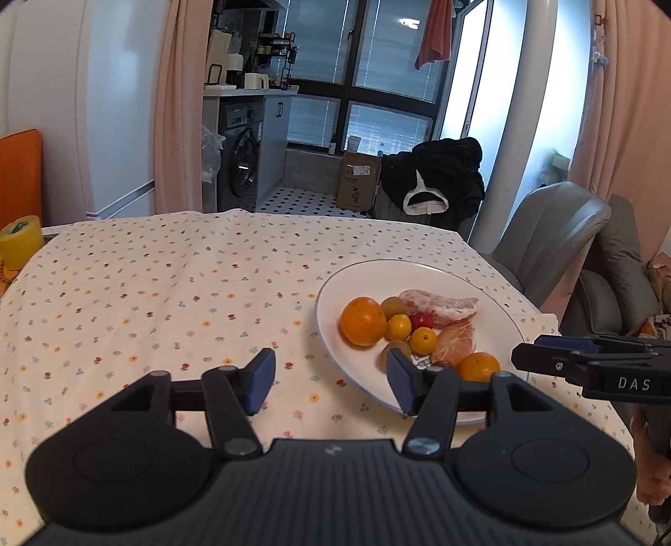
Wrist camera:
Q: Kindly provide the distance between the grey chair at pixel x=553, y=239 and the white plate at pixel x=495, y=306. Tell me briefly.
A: Roughly 86.1 centimetres.
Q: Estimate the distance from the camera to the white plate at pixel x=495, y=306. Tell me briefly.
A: 30.7 centimetres.
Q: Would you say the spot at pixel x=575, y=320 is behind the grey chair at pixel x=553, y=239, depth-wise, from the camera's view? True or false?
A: true
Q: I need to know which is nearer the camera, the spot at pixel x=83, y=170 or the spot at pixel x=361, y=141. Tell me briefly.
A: Going with the spot at pixel x=83, y=170.
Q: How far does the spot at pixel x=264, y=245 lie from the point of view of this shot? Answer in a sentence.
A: It's about 39.9 centimetres away.
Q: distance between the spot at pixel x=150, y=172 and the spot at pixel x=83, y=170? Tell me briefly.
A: Estimated: 34.1 centimetres.
